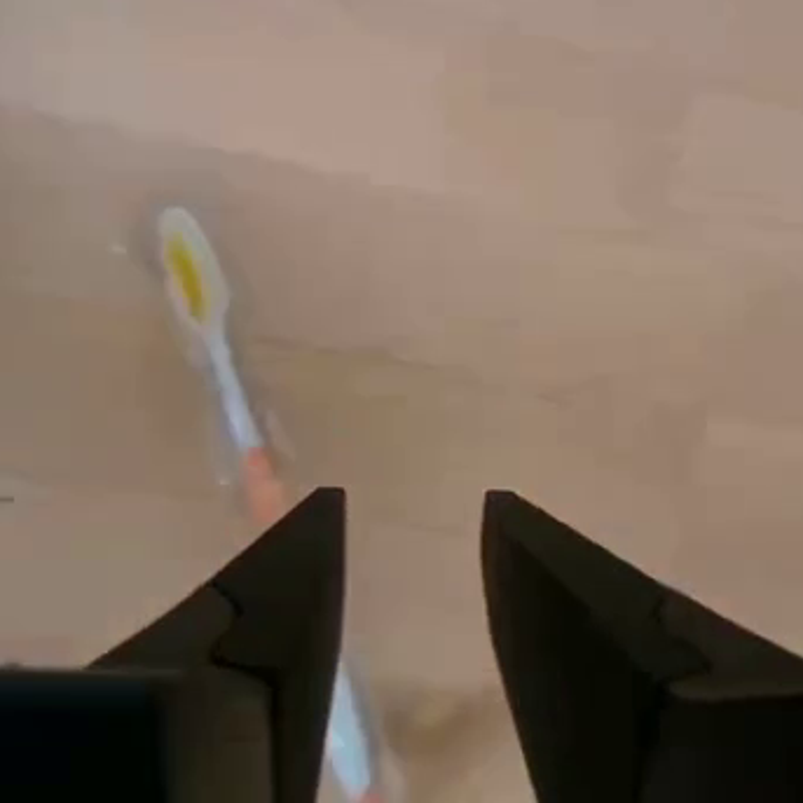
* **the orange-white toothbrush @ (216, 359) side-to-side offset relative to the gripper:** 1.7 in left
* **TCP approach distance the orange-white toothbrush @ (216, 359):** 3.9 in
